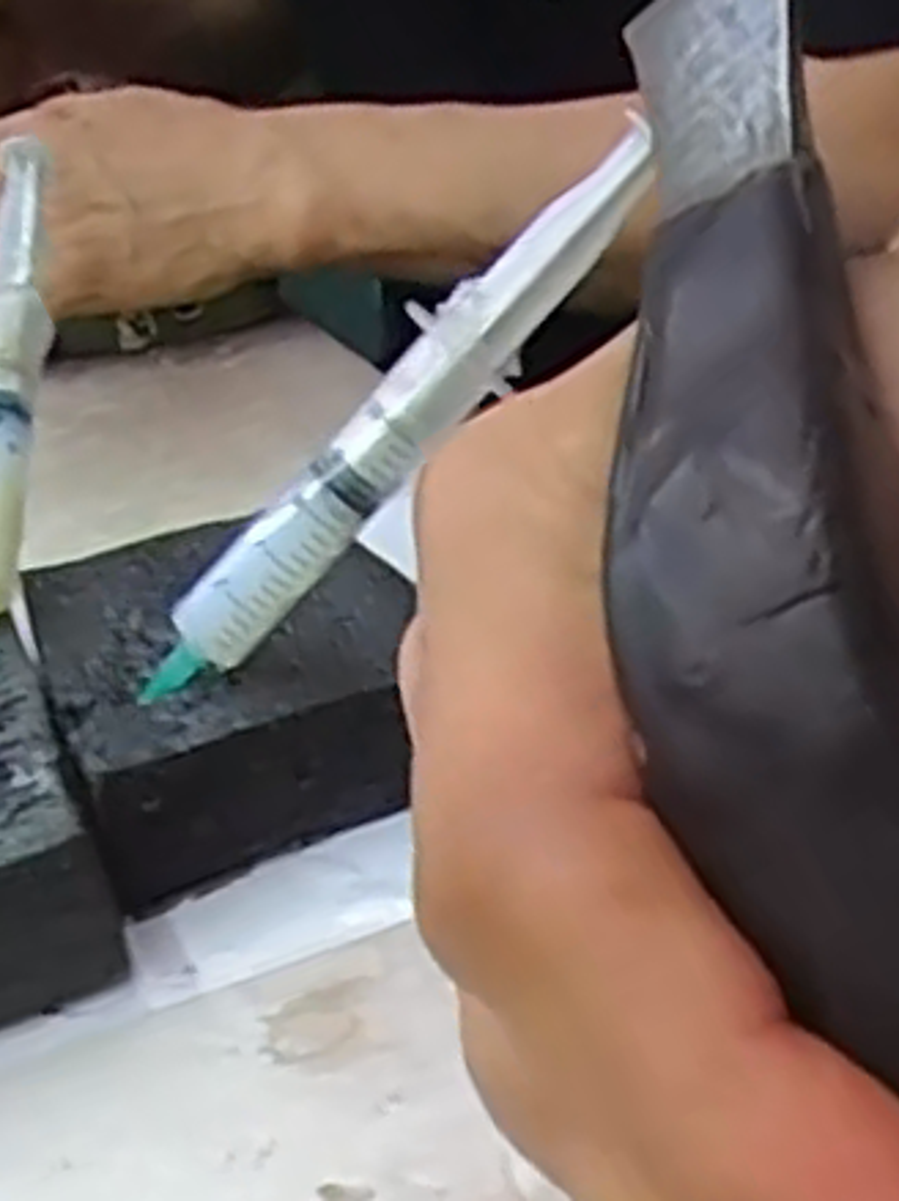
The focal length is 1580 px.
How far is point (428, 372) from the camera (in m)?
0.303
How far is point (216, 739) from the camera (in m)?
0.337
